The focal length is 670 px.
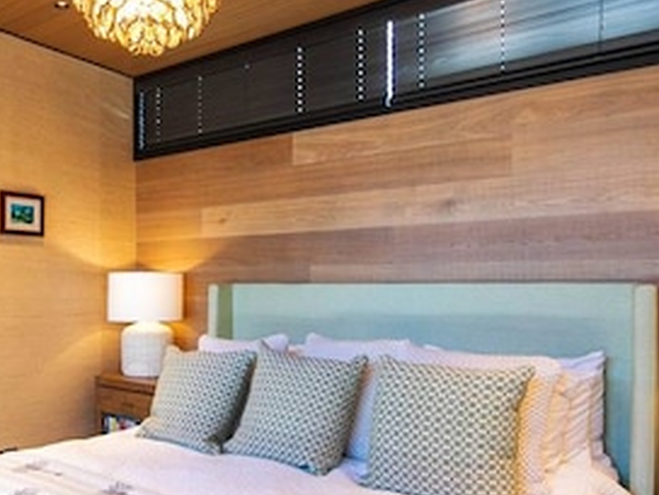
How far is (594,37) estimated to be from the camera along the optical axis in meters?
2.99

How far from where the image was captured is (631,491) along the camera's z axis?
268cm

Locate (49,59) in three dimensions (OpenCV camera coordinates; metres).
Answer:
(-1.62, -1.09, 3.69)

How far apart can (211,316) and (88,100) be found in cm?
153

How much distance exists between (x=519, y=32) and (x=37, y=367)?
287 cm

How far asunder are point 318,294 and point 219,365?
0.88m

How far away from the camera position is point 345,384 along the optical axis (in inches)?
95.9

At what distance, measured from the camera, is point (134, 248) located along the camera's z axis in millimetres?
4215

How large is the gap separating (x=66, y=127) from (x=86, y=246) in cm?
71

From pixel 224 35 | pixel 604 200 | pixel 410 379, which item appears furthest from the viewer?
pixel 224 35

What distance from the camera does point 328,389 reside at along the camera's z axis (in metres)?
2.41

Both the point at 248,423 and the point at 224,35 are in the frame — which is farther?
the point at 224,35

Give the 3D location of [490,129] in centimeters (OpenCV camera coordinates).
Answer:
(65, -49, 320)

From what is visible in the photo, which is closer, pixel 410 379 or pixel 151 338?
pixel 410 379

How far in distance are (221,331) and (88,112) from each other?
61.7 inches

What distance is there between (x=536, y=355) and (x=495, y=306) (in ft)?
0.84

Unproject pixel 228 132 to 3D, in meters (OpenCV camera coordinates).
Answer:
(-0.60, -0.65, 3.85)

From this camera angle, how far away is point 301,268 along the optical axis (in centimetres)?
360

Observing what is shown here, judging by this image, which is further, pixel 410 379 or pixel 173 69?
pixel 173 69

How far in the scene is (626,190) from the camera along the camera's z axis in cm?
295

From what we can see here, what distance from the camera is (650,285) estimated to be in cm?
282

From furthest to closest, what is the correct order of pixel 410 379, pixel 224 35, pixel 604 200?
pixel 224 35
pixel 604 200
pixel 410 379

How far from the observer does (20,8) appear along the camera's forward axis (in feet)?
10.4
